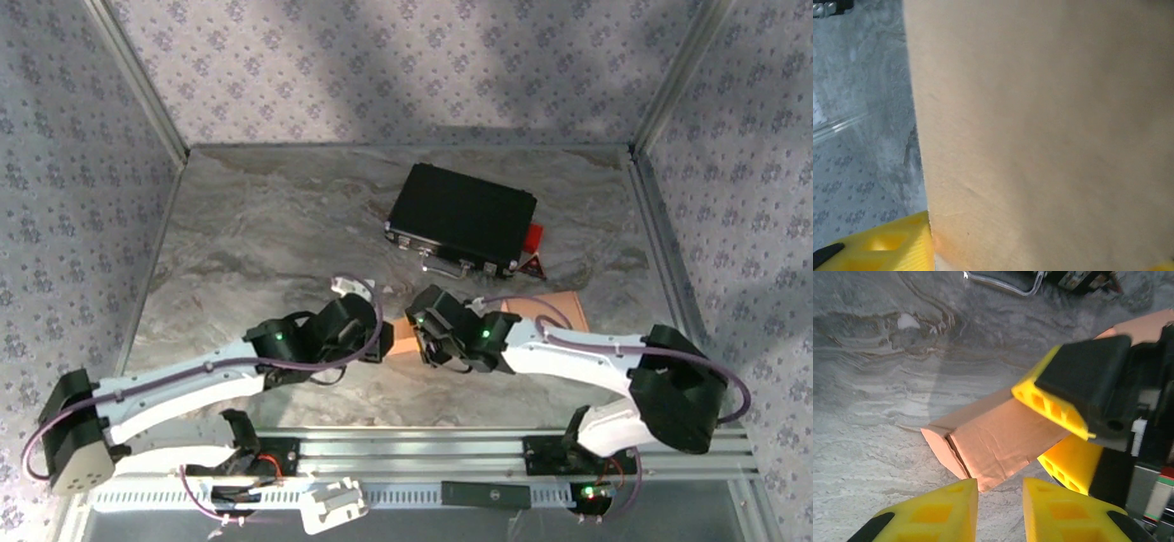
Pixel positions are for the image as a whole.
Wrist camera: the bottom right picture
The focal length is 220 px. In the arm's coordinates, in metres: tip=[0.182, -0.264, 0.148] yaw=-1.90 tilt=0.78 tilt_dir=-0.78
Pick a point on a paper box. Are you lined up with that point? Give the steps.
Paper box: pixel (1002, 437)
Where the gripper would land, going straight down: (944, 473)
Offset right in the picture ≈ 0.014 m
Offset up in the picture ≈ 0.026 m
Picture right, in the arm's axes = (cos(yaw), sin(yaw)) = (cos(-1.90), sin(-1.90)) = (-0.323, -0.946)
Picture up, in the arm's axes = (-sin(yaw), cos(yaw)) = (0.946, -0.323)
Move = offset right × picture right + offset up × picture up = 0.014 × (-0.323, -0.946) + 0.026 × (0.946, -0.323) = (0.020, -0.022) m
Target = tip + move = (0.182, -0.264) + (0.020, -0.022) = (0.202, -0.286) m
Distance to move = √(0.020² + (-0.022)²) = 0.030 m
Lined up (within 0.02 m)? 0.030 ≥ 0.02, so no
